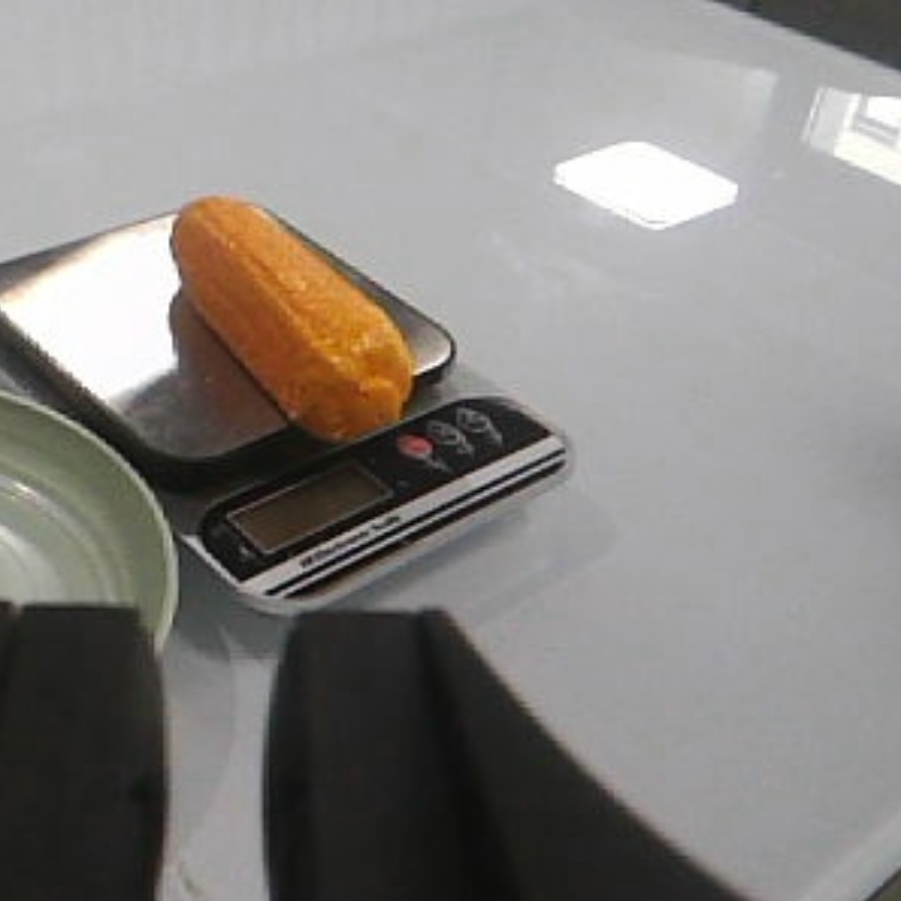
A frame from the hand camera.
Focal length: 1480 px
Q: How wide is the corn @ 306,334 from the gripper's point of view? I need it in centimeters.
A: 4.5cm
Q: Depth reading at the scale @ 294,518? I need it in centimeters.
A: 47.4cm
